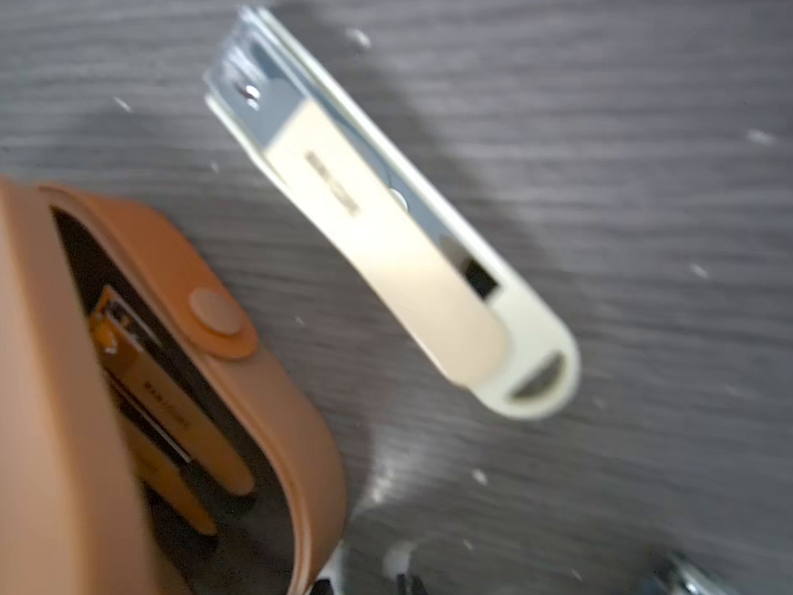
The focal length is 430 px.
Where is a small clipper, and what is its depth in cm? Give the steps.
Location: (497, 341)
Edge pixels: (221, 47), (559, 408)
Apparent size = √((559 − 221)² + (408 − 47)²) = 495 px
Physical size ≈ 8.4 cm
Depth = focal length × physical size / apparent size = 430 × 8.4 / 495 = 7.3 cm
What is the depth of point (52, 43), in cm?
10.7
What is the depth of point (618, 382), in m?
0.075
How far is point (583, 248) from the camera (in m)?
0.074
